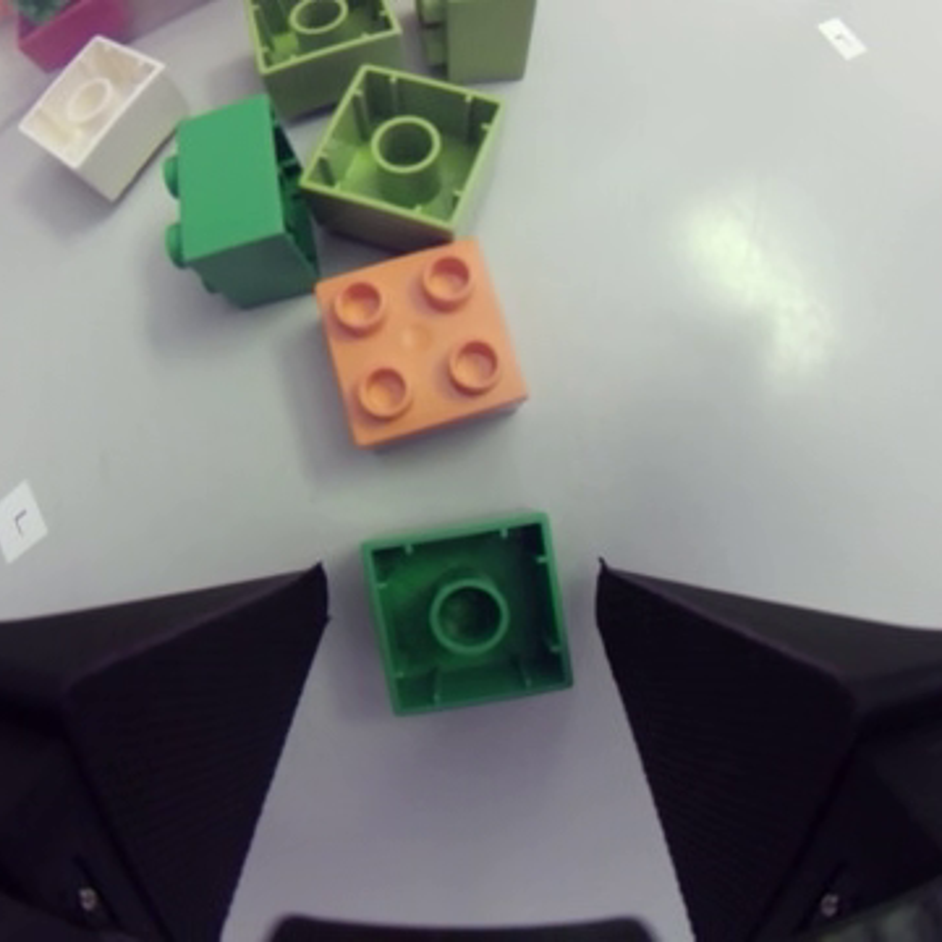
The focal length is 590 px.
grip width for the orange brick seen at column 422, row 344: 3.2 cm
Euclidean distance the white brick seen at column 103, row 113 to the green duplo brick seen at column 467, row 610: 13.6 cm
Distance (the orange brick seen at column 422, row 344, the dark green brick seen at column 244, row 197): 4.1 cm
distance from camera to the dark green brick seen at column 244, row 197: 9.3 cm
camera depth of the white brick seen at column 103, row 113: 10.6 cm
